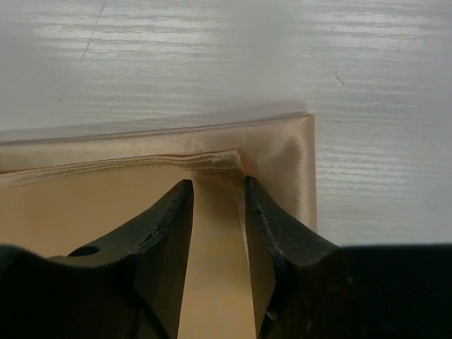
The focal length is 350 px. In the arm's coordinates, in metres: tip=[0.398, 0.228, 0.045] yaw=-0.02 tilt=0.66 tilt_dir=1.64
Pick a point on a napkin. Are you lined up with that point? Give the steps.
Napkin: pixel (125, 149)
Spot straight below the gripper: (220, 179)
Gap right in the image ≈ -0.044 m
Gap up in the image ≈ 0.014 m
Image right, in the arm's axes = (cos(yaw), sin(yaw)) = (cos(-0.02), sin(-0.02)) = (1.000, -0.020)
Image up, in the arm's axes = (-sin(yaw), cos(yaw)) = (0.020, 1.000)
Move = gap right × image right + gap up × image up = -0.044 × (1.000, -0.020) + 0.014 × (0.020, 1.000) = (-0.044, 0.015) m
Goal = tip + move = (0.398, 0.228) + (-0.044, 0.015) = (0.354, 0.243) m
Distance to move = √((-0.044)² + 0.015²) = 0.046 m
Lined up (within 0.02 m)? 0.046 ≥ 0.02, so no
